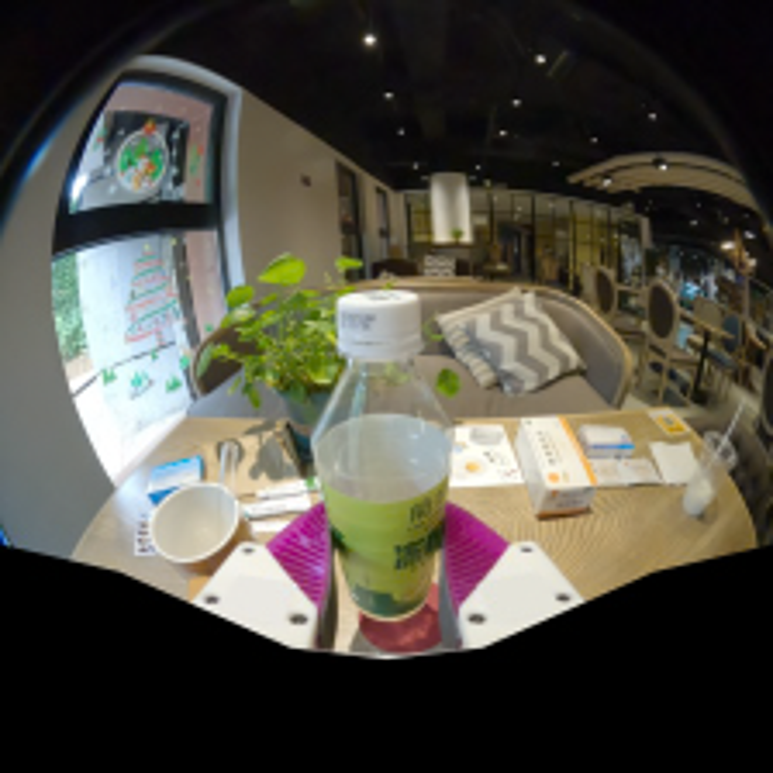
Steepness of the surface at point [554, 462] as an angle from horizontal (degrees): 1
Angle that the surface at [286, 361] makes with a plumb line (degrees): 17
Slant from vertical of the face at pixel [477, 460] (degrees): 89
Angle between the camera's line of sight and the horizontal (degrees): 25
